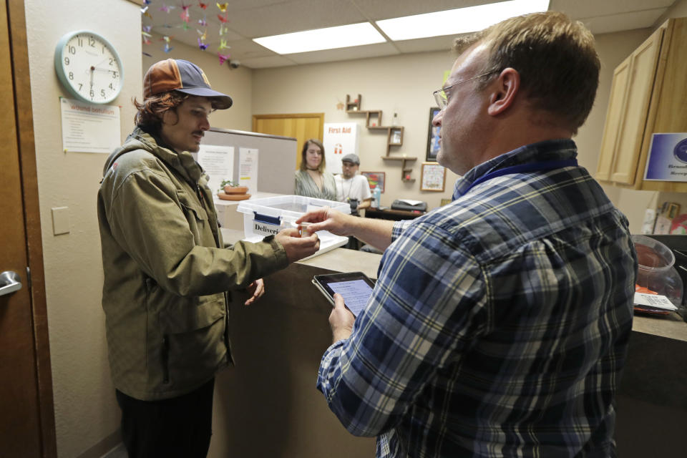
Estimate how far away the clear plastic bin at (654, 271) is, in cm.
97.7
